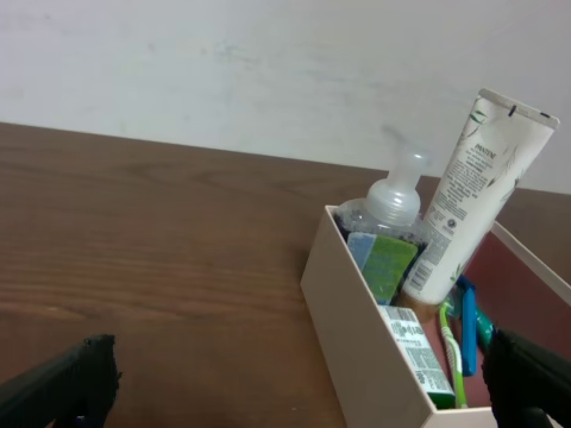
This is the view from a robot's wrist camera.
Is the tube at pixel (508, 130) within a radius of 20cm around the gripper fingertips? no
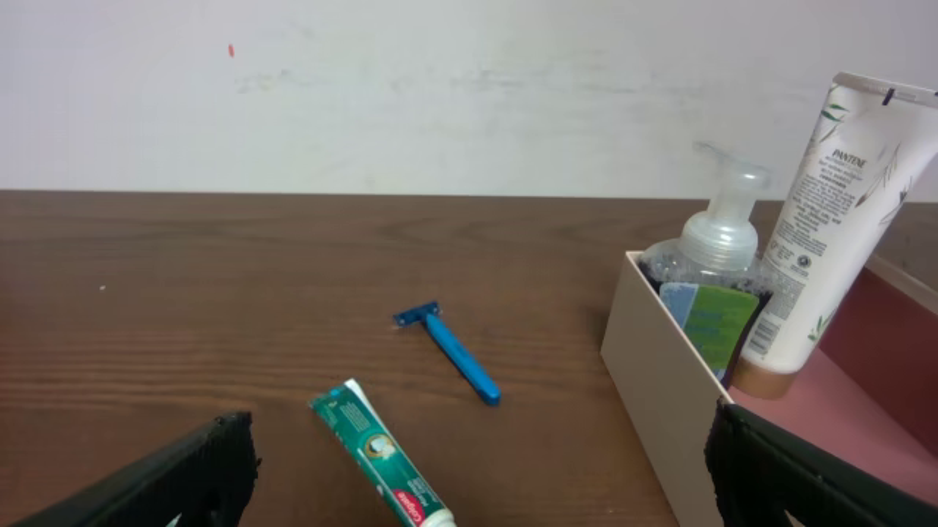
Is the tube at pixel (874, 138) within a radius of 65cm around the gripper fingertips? yes
